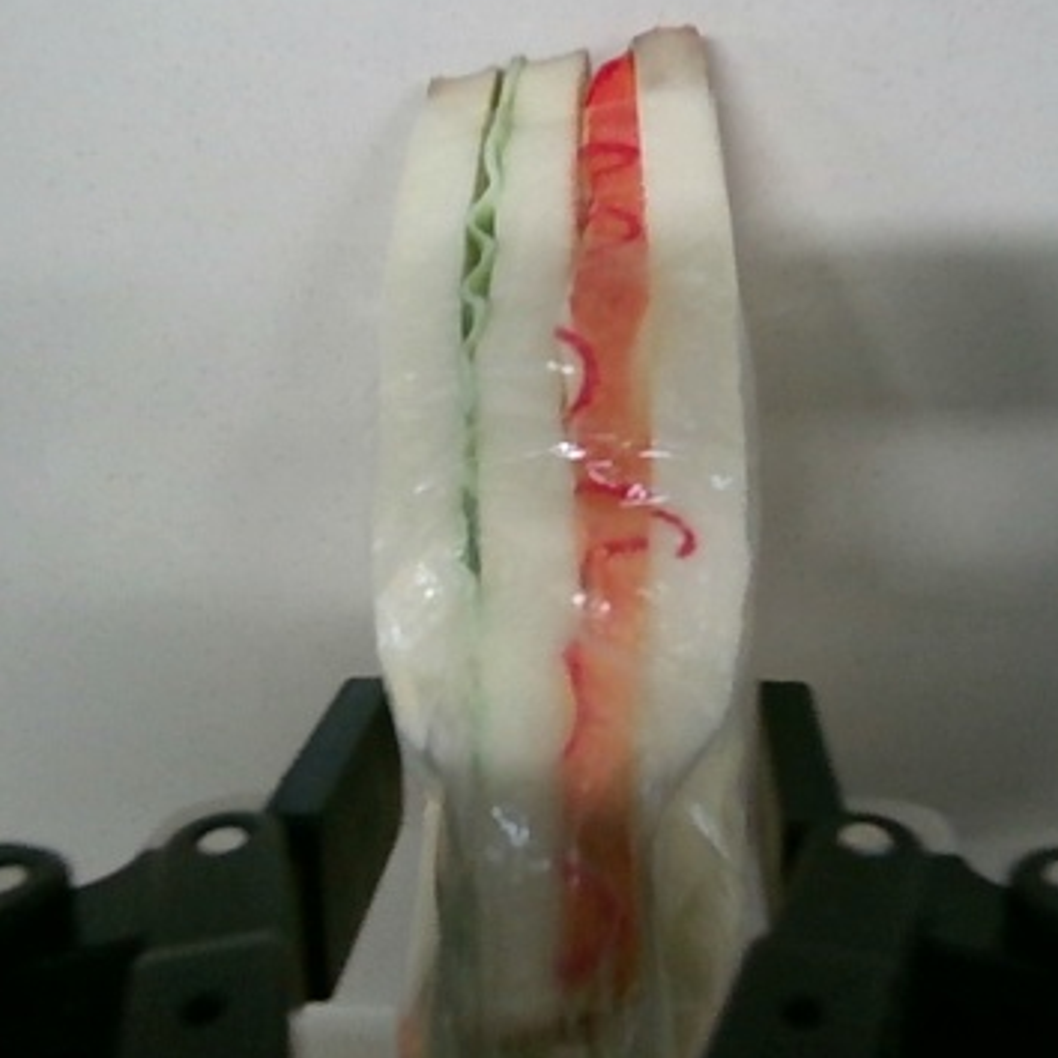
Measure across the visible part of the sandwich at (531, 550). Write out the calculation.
Physical span: about 4.8 cm
Edges: (373, 556), (752, 542)
Span in the image = sqrt((752 - 373)^2 + (556 - 542)^2) = 379 px
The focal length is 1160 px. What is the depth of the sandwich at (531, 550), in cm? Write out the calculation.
Distance from the camera = focal length * physical span / span in the image = 1160 * 4.8 / 379 = 14.7 cm
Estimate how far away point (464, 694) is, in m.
0.139
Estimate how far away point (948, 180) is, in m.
0.194
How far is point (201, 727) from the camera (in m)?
0.232
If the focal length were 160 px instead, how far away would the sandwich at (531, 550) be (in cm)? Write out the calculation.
Distance from the camera = focal length * physical span / span in the image = 160 * 4.8 / 379 = 2.0 cm
